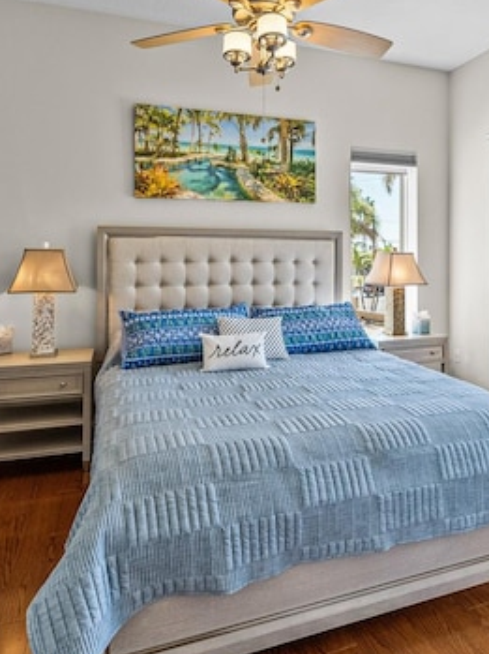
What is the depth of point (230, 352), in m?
2.775
